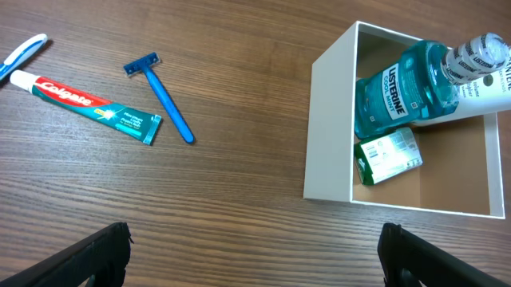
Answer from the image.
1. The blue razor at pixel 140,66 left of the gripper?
Yes
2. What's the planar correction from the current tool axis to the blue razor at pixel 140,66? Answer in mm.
Left 131 mm, up 22 mm
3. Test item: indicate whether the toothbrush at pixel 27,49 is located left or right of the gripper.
Left
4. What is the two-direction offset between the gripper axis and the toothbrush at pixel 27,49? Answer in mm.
Left 240 mm, up 43 mm
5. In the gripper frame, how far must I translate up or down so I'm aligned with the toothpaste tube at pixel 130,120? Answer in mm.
Down 28 mm
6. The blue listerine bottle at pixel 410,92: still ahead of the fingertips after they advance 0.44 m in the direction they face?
No
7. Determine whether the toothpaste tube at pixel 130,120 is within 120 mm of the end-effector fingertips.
No
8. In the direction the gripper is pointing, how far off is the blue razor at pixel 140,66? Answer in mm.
232 mm
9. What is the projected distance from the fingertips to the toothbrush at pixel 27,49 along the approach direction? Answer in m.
0.215 m
